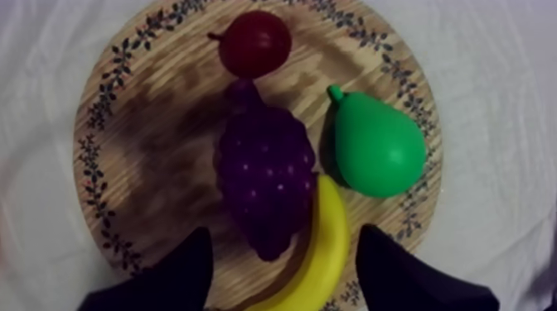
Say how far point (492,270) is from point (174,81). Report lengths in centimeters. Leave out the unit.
39.3
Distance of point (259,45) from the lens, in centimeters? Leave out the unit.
23.0
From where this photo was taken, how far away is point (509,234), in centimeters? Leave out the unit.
29.5
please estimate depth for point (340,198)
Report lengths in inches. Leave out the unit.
10.5
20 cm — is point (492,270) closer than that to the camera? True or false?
False
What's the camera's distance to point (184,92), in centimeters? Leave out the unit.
26.0
